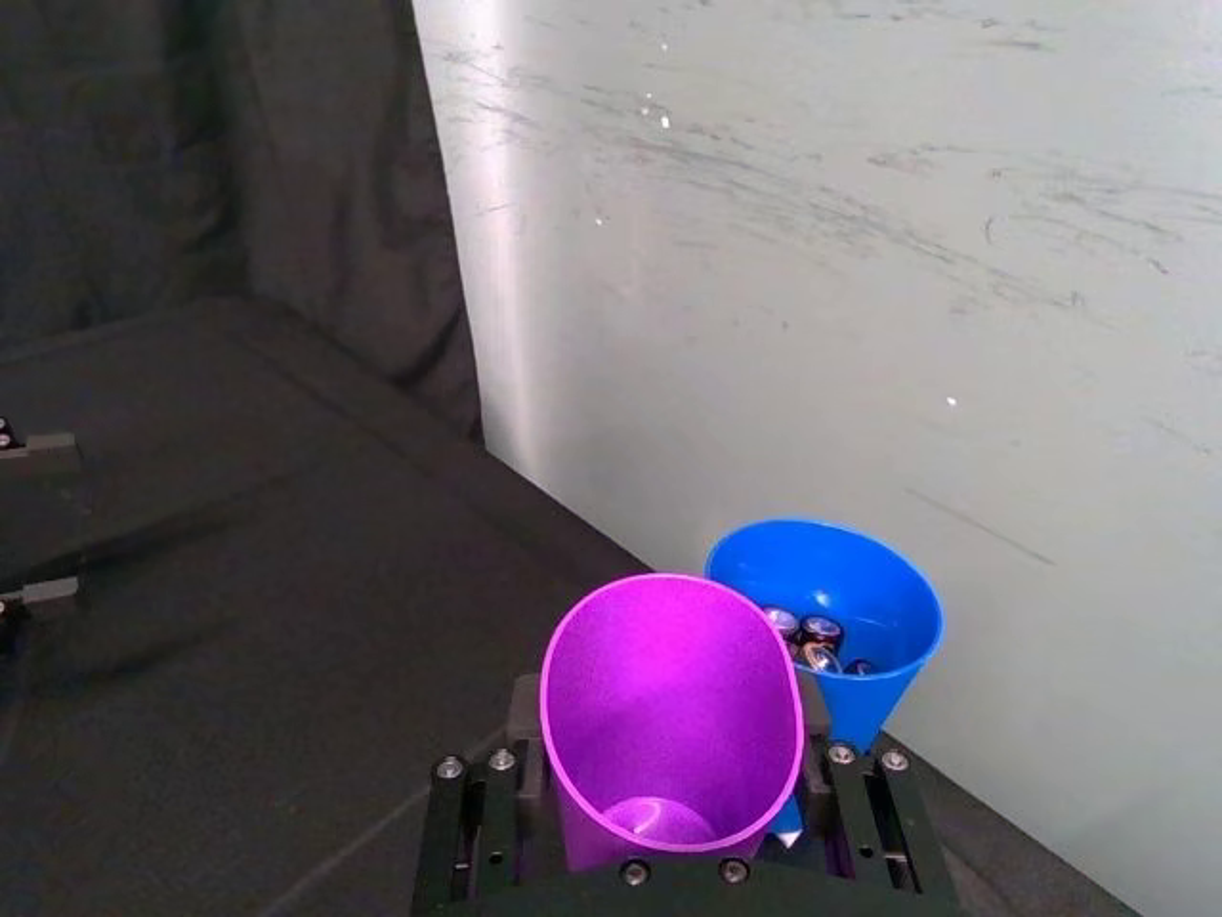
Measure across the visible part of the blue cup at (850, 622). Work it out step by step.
Physical span ≈ 6.3 cm
Edges: (771, 520), (904, 692)
Apparent span = sqrt((904 - 771)^2 + (692 - 520)^2) = 217 px
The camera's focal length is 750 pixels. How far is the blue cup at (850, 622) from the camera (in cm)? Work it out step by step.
Depth = focal length * physical span / apparent span = 750 * 6.3 / 217 = 21.8 cm
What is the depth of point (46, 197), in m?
0.65
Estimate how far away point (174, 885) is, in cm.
30.1
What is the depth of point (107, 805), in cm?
32.7
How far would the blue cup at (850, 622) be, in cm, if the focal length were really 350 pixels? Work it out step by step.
Depth = focal length * physical span / apparent span = 350 * 6.3 / 217 = 10.2 cm
